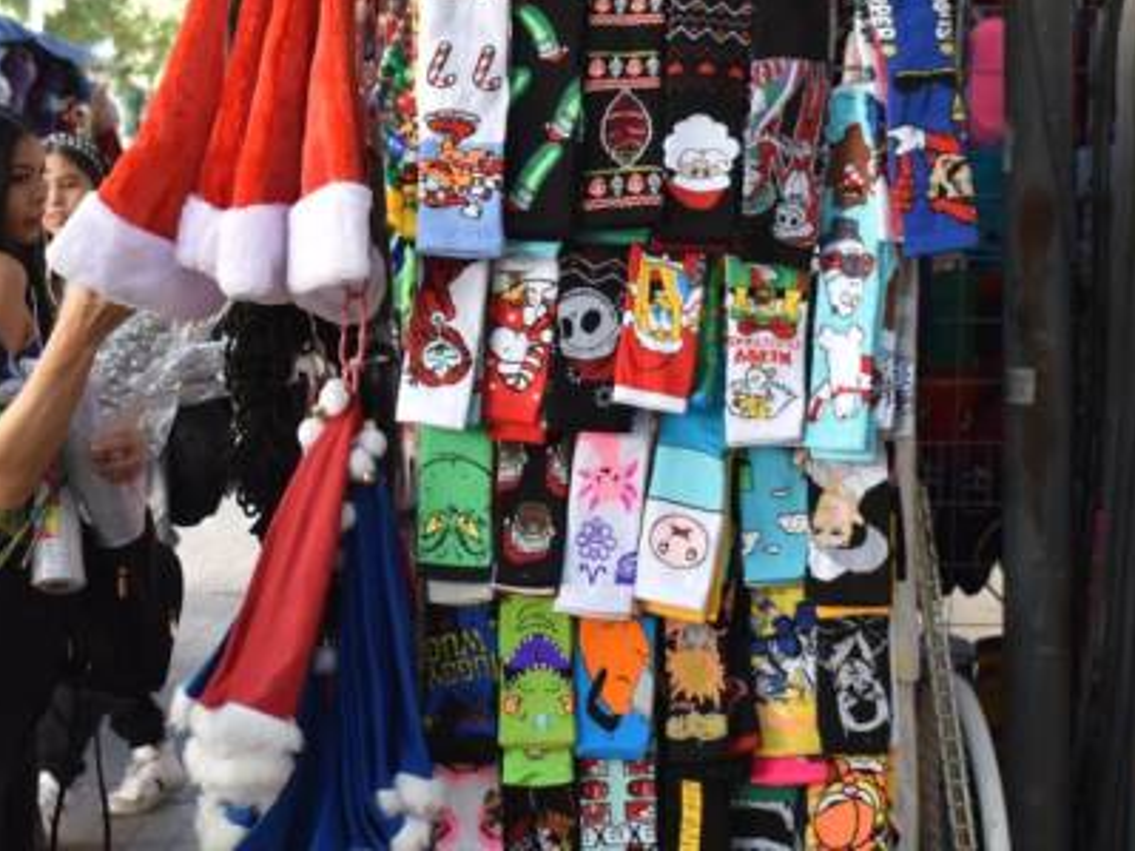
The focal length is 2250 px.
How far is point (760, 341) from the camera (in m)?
3.98
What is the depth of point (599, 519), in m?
4.07
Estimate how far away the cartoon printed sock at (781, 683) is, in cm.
408.6
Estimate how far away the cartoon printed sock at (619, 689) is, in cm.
408.6
